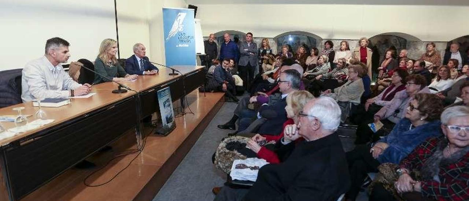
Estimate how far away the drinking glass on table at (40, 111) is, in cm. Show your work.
Edges: (41, 98), (41, 119)
Real size: about 14.1 cm
Size in the image = 119 - 98 = 21 px
Focal length: about 290 px
Distance from the camera = focal length * real size / size in the image = 290 * 14.1 / 21 = 194.7 cm
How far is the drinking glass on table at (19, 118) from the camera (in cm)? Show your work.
Edges: (18, 106), (22, 125)
Real size: about 11.9 cm
Size in the image = sqrt((22 - 18)^2 + (125 - 106)^2) = 19 px
Distance from the camera = focal length * real size / size in the image = 290 * 11.9 / 19 = 181.6 cm
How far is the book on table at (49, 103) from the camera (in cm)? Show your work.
Edges: (32, 103), (71, 102)
Real size: about 29.4 cm
Size in the image = sqrt((71 - 32)^2 + (103 - 102)^2) = 39 px
Distance from the camera = focal length * real size / size in the image = 290 * 29.4 / 39 = 218.6 cm
